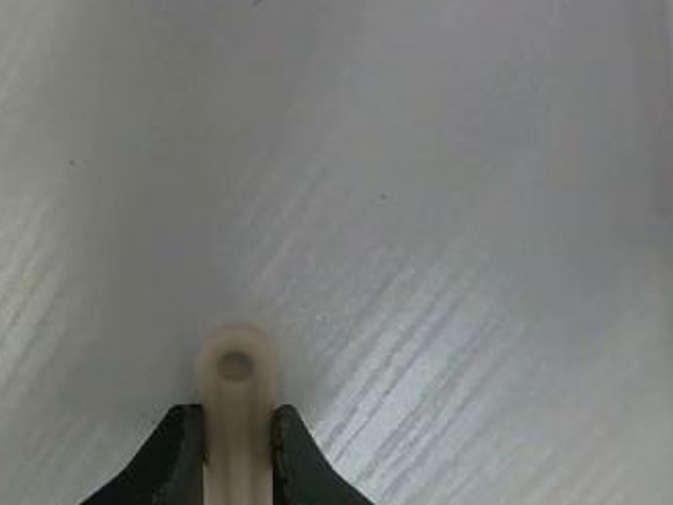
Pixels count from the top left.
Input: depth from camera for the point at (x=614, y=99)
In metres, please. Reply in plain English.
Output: Somewhere near 0.144 meters.
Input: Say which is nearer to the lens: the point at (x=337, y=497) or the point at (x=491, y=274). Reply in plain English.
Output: Closer: the point at (x=337, y=497)
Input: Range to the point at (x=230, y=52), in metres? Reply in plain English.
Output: Maybe 0.132 meters.
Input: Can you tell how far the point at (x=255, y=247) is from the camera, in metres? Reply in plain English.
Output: 0.140 meters from the camera.
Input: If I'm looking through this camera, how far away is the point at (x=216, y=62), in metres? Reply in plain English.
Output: Approximately 0.132 meters.
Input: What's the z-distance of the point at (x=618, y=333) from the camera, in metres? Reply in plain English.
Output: Around 0.155 meters.
